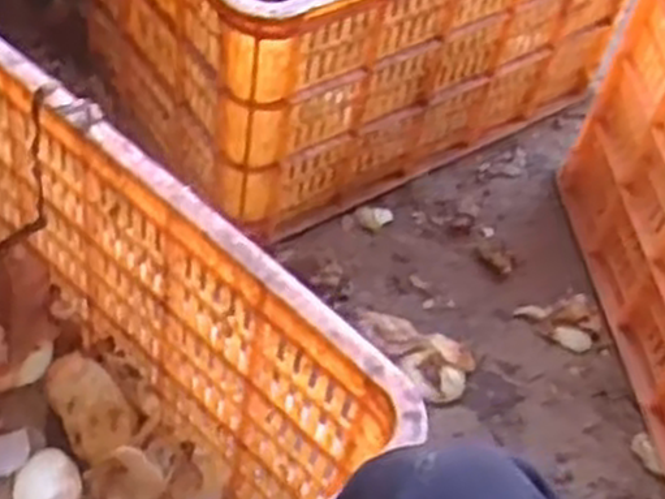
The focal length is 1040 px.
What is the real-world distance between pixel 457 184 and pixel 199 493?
18.08 inches

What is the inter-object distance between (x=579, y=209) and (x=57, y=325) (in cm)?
53.5

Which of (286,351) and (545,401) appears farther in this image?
(545,401)

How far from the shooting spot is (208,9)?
83.4 centimetres

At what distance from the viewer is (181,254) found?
2.202ft

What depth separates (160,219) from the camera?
666 mm

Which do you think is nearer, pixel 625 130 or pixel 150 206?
pixel 150 206

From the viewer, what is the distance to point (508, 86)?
108.2 cm

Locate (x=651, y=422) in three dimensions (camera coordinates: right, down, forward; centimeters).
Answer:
(27.6, 15.0, 94.2)

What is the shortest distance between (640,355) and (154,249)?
48.5 centimetres

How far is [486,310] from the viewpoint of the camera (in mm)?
995

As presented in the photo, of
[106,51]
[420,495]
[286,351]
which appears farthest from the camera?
[106,51]

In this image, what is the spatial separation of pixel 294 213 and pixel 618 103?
0.32m

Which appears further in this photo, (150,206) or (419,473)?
(150,206)

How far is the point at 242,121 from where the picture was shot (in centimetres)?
87.6

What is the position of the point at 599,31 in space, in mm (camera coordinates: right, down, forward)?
(280, -230, 1108)

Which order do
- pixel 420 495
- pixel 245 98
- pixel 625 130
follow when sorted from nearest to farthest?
pixel 420 495 < pixel 245 98 < pixel 625 130

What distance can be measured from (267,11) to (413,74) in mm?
222

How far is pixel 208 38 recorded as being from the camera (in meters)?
0.85

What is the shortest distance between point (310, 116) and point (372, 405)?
37.3 cm

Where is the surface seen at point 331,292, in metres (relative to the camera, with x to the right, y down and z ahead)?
(-0.002, 0.040, 0.984)

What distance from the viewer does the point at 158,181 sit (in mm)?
655

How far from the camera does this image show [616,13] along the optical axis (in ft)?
3.57
